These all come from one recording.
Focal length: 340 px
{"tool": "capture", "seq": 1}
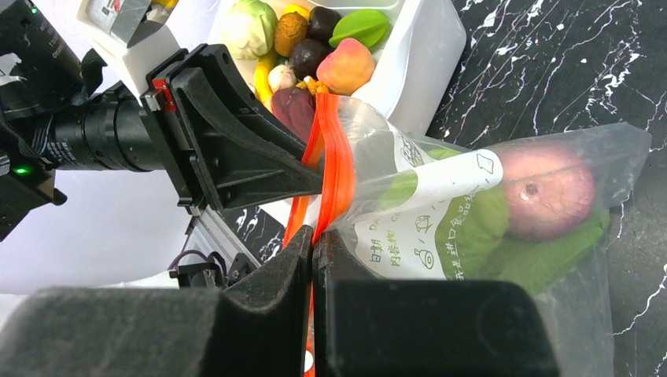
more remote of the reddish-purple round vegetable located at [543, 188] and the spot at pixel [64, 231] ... The spot at pixel [64, 231].
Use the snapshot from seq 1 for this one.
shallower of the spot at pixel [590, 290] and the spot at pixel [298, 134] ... The spot at pixel [590, 290].
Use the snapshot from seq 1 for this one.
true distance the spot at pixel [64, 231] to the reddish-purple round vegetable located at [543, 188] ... 76.6 cm.
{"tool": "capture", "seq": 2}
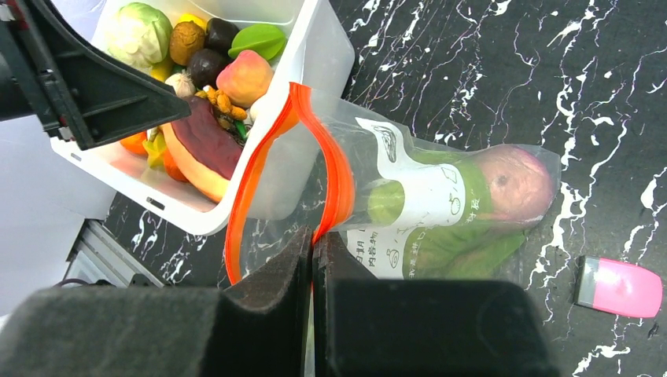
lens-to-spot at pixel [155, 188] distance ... 39.0 cm.
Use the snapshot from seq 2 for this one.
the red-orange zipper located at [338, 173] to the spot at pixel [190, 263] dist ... 47.4 cm.
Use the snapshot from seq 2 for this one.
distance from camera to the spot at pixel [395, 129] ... 18.8 cm.
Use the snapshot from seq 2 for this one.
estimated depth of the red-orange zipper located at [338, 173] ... 13.2 cm.
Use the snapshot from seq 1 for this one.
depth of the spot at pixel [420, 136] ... 19.5 cm.
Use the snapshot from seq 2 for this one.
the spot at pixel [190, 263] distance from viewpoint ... 53.2 cm.
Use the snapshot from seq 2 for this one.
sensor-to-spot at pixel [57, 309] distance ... 3.3 cm.
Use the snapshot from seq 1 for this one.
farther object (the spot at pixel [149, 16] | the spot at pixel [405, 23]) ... The spot at pixel [405, 23].
